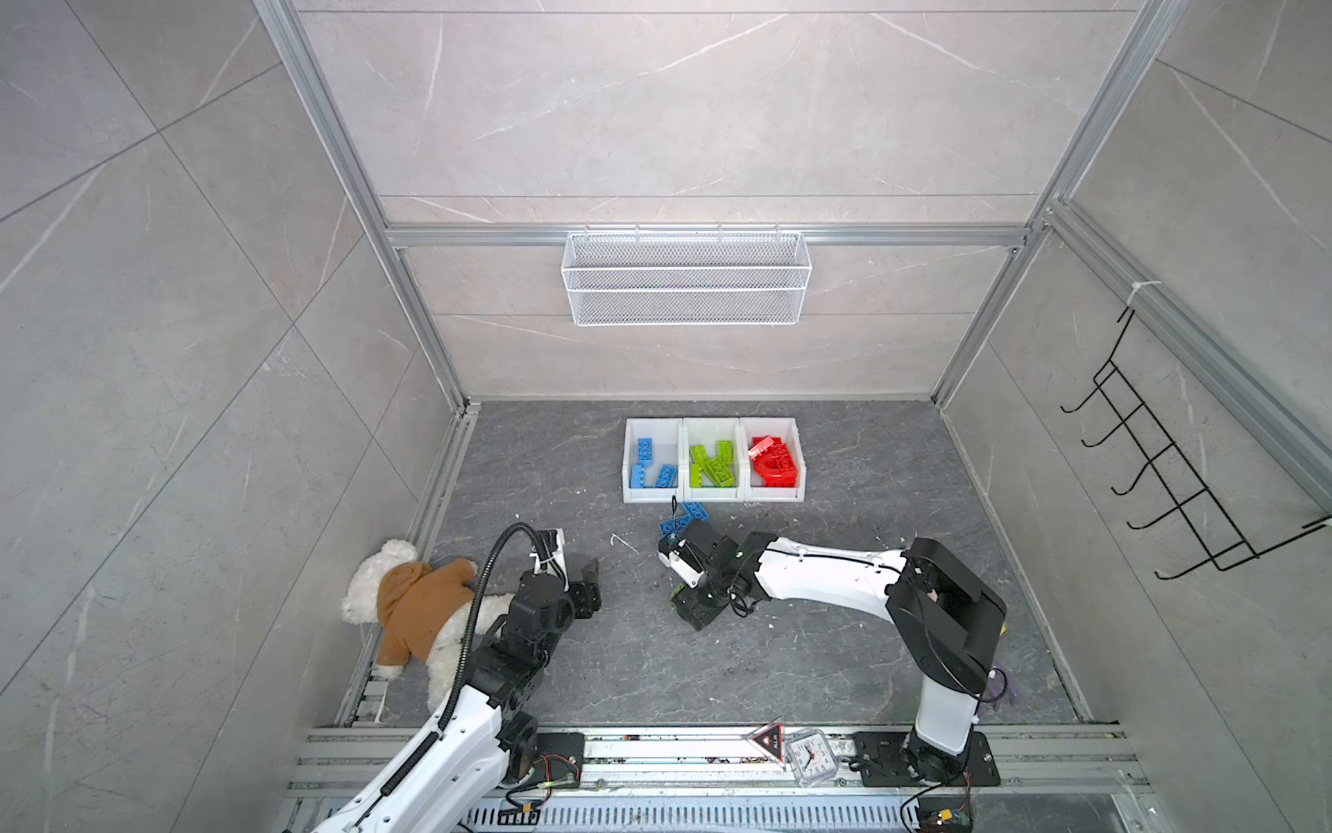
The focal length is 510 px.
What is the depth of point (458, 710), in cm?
55.0
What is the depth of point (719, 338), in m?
1.133
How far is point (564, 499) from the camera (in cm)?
105.1
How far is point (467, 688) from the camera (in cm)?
57.3
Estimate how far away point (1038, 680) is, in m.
0.830
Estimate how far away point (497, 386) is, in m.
1.251
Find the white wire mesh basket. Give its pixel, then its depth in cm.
(740, 284), 90.0 cm
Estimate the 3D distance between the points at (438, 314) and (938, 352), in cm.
112.6
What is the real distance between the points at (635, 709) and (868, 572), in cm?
47.8
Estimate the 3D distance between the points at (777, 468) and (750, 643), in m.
0.354
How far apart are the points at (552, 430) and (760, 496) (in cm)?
50.2
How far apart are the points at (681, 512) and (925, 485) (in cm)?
53.0
